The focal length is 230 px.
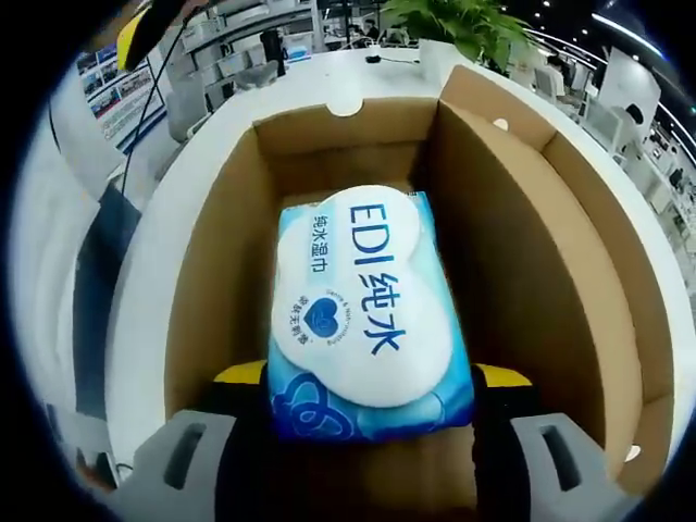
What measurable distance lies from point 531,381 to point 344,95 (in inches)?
20.49

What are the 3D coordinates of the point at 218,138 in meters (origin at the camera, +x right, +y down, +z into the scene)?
(-0.283, -0.247, 0.332)

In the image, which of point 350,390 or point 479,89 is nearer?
point 350,390

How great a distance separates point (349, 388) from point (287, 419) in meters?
0.032

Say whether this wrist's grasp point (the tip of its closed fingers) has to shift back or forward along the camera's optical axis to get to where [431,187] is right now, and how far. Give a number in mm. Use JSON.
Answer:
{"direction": "forward", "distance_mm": 62}

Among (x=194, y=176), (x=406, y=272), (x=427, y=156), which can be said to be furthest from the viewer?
(x=194, y=176)

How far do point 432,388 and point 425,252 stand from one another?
0.207 feet

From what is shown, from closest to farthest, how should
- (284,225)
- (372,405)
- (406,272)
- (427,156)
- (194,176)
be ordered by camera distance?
(372,405)
(406,272)
(284,225)
(427,156)
(194,176)

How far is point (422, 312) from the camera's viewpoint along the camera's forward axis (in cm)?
9.2

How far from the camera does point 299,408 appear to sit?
0.079m

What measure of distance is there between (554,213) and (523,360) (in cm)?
7.6

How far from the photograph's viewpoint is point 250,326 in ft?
0.418

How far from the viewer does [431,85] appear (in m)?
0.420

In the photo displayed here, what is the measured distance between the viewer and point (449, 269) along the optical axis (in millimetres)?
168

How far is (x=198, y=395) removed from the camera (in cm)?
6.7

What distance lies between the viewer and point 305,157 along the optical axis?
0.178 m

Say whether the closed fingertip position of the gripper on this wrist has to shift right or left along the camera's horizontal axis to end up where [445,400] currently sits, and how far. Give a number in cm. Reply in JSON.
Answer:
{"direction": "right", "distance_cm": 2.3}

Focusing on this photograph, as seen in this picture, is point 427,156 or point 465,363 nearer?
point 465,363

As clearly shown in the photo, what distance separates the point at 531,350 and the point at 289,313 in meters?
0.113

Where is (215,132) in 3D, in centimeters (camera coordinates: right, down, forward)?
(-31.7, -28.7, 35.8)

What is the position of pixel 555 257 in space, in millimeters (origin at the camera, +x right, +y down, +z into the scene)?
(77, -3, 69)

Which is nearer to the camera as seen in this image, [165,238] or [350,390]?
[350,390]

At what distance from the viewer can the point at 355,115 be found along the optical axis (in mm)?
153

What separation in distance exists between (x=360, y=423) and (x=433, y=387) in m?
0.032

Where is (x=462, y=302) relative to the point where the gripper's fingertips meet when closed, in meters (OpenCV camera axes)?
(0.058, -0.029, 0.021)

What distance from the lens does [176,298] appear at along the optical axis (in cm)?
7.0

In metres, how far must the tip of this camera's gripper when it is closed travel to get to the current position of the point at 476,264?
0.081
